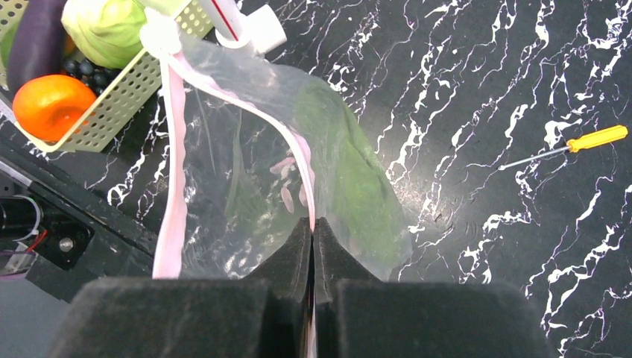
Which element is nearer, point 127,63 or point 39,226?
point 127,63

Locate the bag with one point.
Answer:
(239, 180)

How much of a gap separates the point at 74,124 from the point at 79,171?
11.6 cm

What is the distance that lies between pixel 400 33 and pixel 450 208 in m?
0.256

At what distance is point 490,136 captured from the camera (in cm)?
44.2

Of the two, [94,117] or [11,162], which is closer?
[94,117]

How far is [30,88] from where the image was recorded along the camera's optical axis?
36.6 cm

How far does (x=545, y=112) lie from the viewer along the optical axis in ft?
1.439

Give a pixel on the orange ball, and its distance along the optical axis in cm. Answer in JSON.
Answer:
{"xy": [52, 104], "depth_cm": 36.9}

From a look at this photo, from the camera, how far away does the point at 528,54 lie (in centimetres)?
44.4

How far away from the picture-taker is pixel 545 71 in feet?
1.448

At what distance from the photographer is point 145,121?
475 millimetres

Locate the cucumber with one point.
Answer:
[353,175]

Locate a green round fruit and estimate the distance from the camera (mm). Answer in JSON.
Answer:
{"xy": [104, 25], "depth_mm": 357}

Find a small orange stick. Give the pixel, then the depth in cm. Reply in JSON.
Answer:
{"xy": [597, 137], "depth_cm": 41.7}

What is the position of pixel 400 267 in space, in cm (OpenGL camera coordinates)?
(11.5, -11.6, -44.1)

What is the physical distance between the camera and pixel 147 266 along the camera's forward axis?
18.33 inches

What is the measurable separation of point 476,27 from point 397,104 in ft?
0.514

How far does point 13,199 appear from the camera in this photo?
0.443 m

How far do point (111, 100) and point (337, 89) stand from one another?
29.7 centimetres

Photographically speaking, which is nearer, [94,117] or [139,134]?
[94,117]

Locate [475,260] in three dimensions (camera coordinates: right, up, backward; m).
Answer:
(0.216, -0.106, -0.435)
